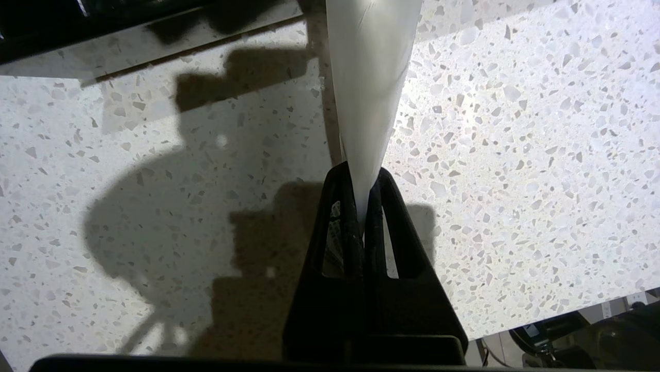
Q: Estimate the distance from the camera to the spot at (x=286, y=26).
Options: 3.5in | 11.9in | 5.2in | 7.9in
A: 5.2in
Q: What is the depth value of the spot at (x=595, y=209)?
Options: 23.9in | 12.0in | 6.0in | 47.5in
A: 6.0in
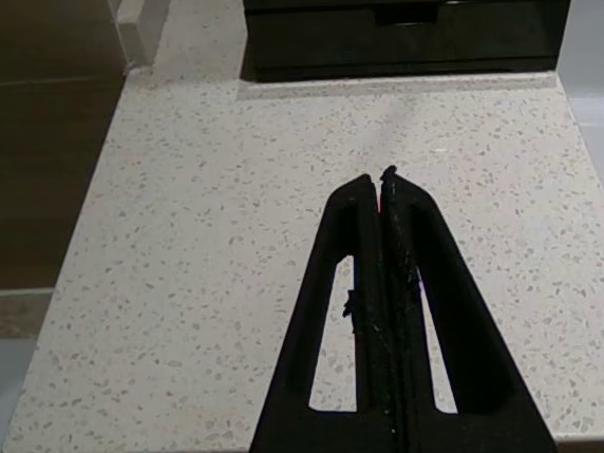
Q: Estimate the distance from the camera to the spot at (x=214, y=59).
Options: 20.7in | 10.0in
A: 20.7in
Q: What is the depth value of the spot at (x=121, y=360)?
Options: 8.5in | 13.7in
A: 13.7in
